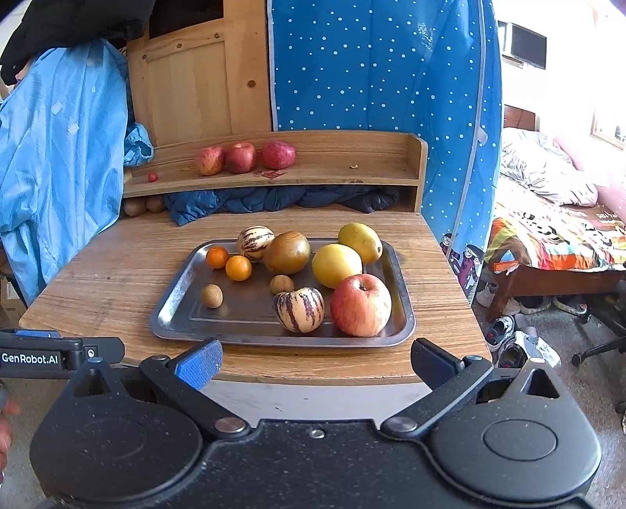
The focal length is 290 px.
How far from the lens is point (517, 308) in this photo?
4.029ft

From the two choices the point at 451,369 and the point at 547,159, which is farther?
the point at 547,159

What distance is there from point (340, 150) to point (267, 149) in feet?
0.505

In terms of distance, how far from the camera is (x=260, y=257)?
0.396 m

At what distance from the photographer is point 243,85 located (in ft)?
1.672

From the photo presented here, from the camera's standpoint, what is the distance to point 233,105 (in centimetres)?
53.8

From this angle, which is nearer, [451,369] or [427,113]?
[451,369]

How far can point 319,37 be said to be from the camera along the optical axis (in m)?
0.429

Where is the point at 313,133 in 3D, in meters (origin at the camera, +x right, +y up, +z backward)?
(-0.006, 0.281, -0.558)

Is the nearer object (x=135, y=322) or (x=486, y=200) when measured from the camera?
(x=135, y=322)

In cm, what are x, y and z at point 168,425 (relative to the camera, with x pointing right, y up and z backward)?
(-3.2, -3.4, -5.1)

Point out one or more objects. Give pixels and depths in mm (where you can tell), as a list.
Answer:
- dotted blue wardrobe (372, 78): 486 mm
- brown round fruit (288, 253): 366 mm
- red apple (361, 304): 270 mm
- dark blue quilted cloth (270, 198): 551 mm
- bed (556, 231): 1107 mm
- light blue garment (59, 157)

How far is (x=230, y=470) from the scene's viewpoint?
0.139ft

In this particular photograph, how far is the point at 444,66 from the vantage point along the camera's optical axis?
0.422m

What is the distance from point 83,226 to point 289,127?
1.630 ft

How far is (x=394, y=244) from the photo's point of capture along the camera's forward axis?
0.446 m

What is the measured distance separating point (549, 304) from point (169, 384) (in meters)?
1.784

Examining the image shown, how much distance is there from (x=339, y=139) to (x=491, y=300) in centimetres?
113.9
